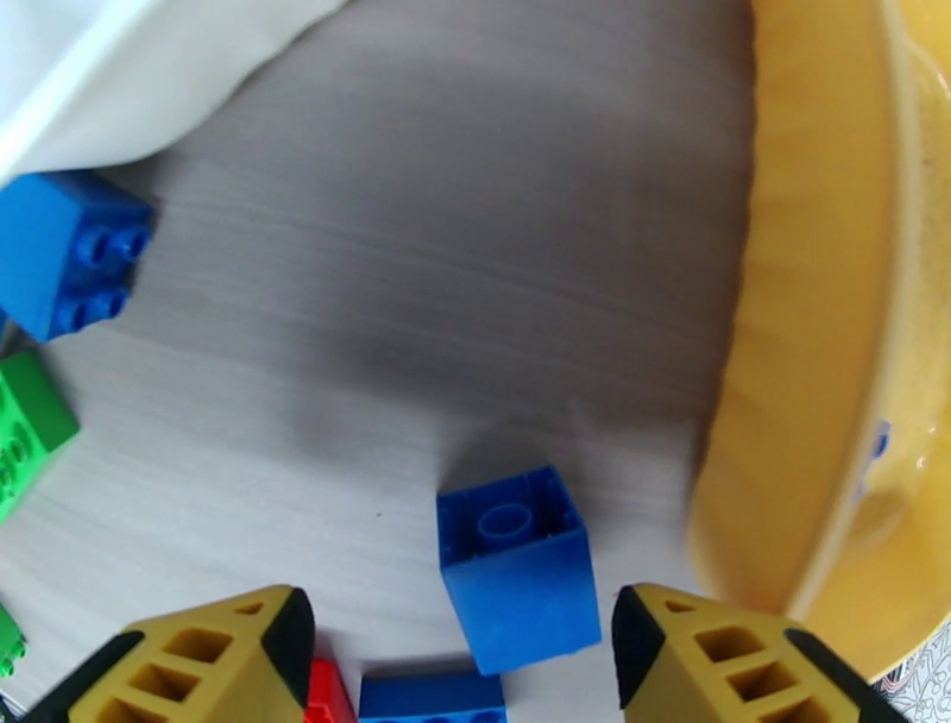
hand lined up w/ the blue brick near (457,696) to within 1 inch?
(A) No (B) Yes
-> A
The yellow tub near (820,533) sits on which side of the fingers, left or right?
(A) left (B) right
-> B
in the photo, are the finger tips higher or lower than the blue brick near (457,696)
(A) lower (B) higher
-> B
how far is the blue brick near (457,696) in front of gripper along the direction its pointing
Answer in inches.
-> 0.5 inches
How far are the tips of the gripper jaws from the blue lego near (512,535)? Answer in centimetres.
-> 1.7 centimetres
